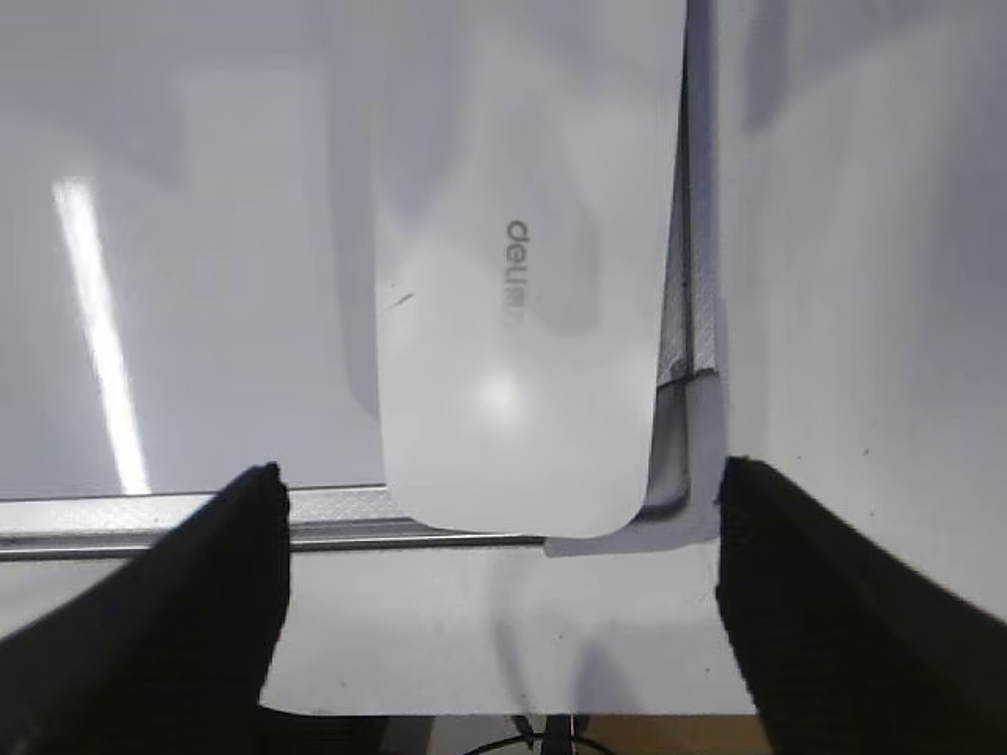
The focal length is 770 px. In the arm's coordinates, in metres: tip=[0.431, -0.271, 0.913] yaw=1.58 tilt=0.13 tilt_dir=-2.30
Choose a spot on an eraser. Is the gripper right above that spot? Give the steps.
Eraser: pixel (520, 268)
Spot straight below the gripper: (519, 377)
Gap right in the picture ≈ 0.000 m
Gap up in the picture ≈ 0.025 m
Picture right, in the arm's axes = (cos(yaw), sin(yaw)) = (cos(1.58), sin(1.58)) = (-0.009, 1.000)
Picture up, in the arm's axes = (-sin(yaw), cos(yaw)) = (-1.000, -0.009)
Move = gap right * picture right + gap up * picture up = 0.000 * (-0.009, 1.000) + 0.025 * (-1.000, -0.009) = (-0.025, 0.000) m
New position = tip + move = (0.431, -0.271) + (-0.025, 0.000) = (0.406, -0.271) m
Length of the move = sqrt((-0.025)^2 + 0.000^2) = 0.025 m
Lined up (within 0.02 m)? 0.025 >= 0.02, so no
